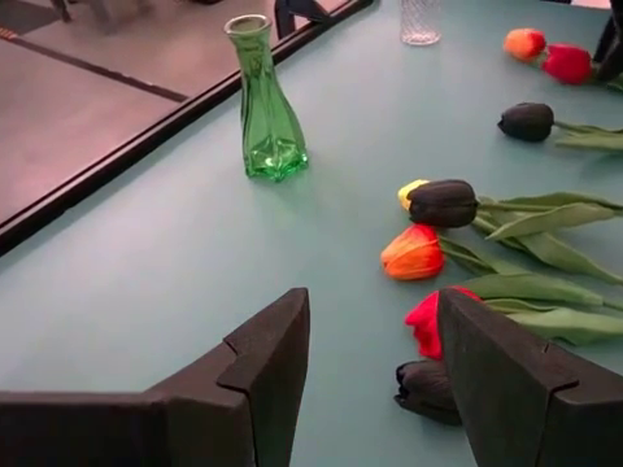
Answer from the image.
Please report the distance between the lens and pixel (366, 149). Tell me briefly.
About 39.9 centimetres.
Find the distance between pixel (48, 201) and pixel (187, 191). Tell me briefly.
11.8 centimetres or so.
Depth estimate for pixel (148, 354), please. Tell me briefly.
Close to 27.8 centimetres.
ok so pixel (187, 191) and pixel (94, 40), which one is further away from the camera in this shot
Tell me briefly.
That would be pixel (94, 40).
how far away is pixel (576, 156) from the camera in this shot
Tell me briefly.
Estimated at 35.4 centimetres.
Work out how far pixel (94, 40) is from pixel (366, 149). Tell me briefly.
About 328.6 centimetres, straight-line.
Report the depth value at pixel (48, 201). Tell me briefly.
It's about 38.0 centimetres away.
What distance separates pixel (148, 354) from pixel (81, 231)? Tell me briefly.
My estimate is 15.1 centimetres.
